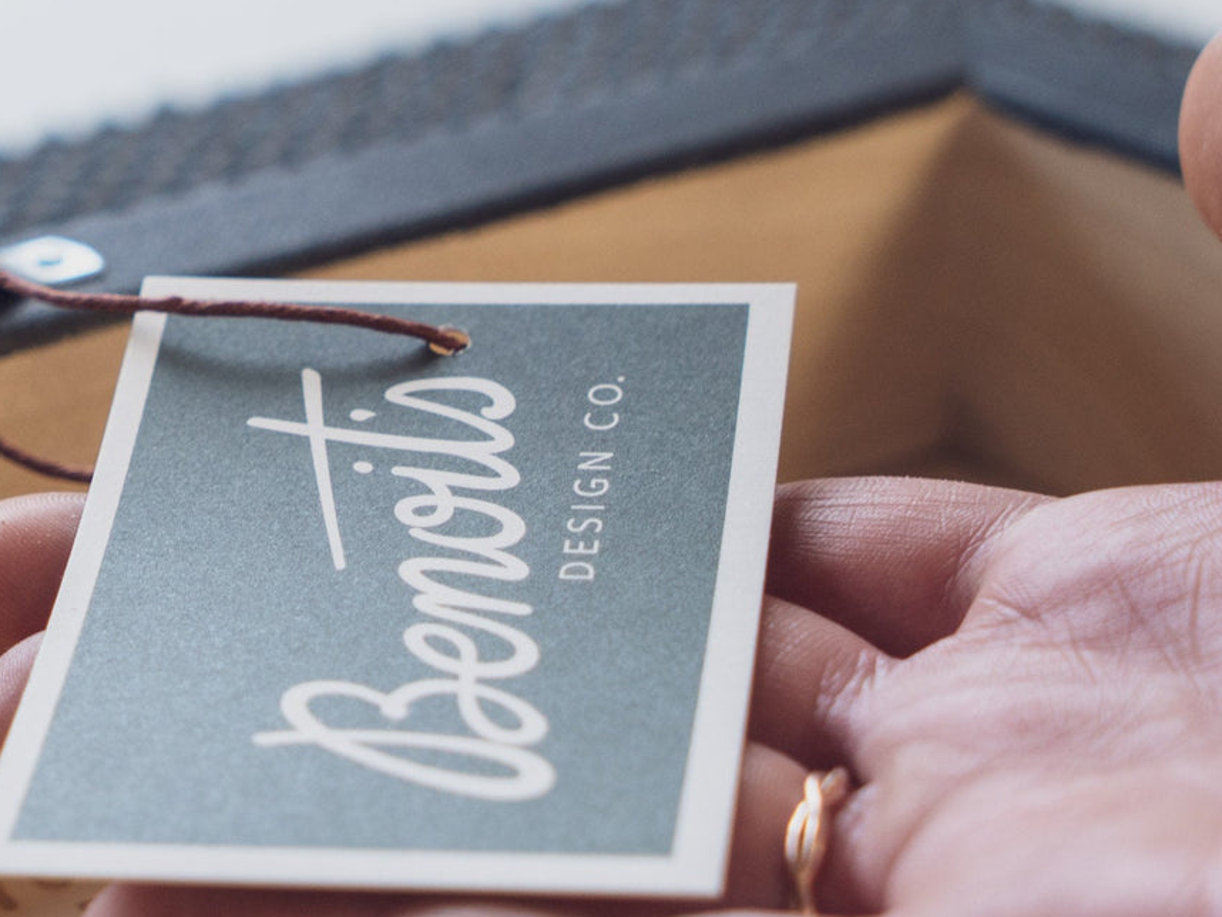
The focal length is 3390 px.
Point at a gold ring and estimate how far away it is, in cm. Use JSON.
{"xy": [813, 833], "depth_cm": 24.7}
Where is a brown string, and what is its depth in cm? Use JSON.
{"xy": [96, 305], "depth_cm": 29.2}
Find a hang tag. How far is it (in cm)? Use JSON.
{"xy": [410, 597], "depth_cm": 25.9}
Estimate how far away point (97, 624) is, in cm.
25.6
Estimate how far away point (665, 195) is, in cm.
34.7
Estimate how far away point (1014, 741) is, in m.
0.26
